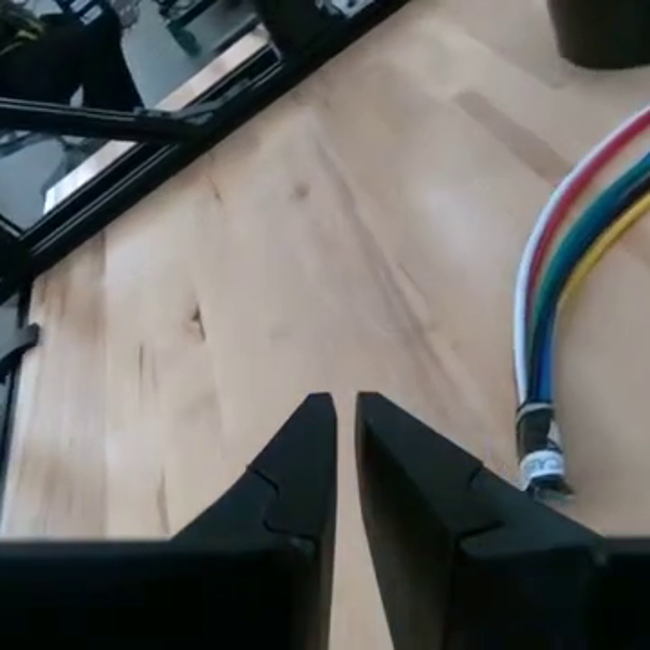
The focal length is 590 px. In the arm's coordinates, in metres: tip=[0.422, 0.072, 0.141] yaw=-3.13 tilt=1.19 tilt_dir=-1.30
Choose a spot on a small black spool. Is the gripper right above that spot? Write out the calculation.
Small black spool: at (616, 33)
Spot straight below the gripper: (547, 627)
Error right in the picture ≈ 0.124 m
Error up in the picture ≈ 0.266 m
Picture right, in the arm's axes = (cos(yaw), sin(yaw)) = (cos(-3.13), sin(-3.13)) = (-1.000, -0.012)
Picture up, in the arm's axes = (-sin(yaw), cos(yaw)) = (0.012, -1.000)
Move = error right × picture right + error up × picture up = 0.124 × (-1.000, -0.012) + 0.266 × (0.012, -1.000) = (-0.121, -0.267) m
Target = tip + move = (0.422, 0.072) + (-0.121, -0.267) = (0.301, -0.195) m
Length of the move = √((-0.121)² + (-0.267)²) = 0.293 m
Lined up (within 0.02 m)? 0.293 ≥ 0.02, so no
